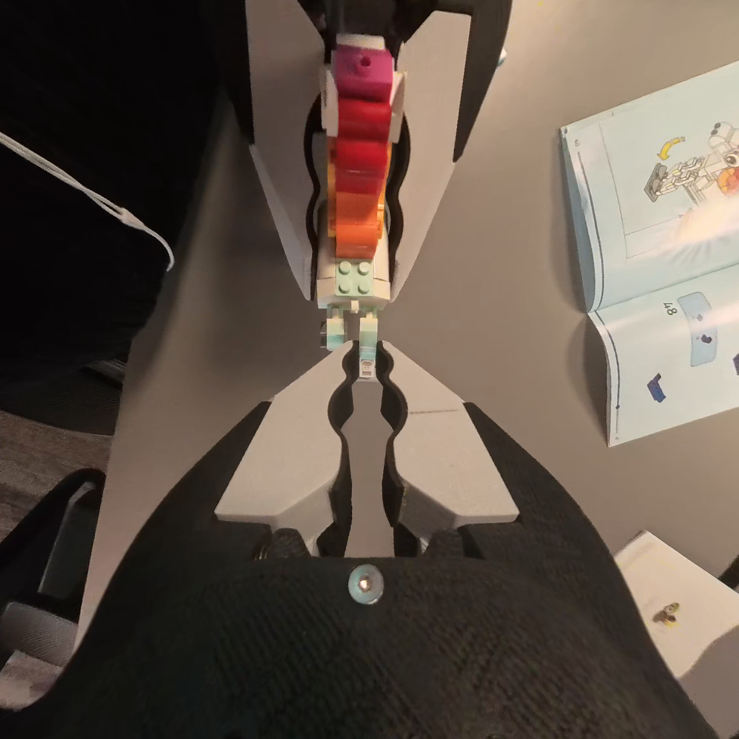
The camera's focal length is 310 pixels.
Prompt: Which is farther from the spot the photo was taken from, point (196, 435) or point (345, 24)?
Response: point (196, 435)

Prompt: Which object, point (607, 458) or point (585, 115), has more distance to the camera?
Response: point (607, 458)

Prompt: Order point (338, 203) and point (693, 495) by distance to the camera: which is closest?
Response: point (338, 203)

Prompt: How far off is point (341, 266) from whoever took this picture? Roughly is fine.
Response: around 13 cm

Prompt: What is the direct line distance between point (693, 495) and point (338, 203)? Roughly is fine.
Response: around 39 cm

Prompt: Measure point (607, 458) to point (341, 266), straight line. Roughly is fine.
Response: around 29 cm

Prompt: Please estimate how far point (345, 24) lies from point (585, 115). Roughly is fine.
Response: around 18 cm

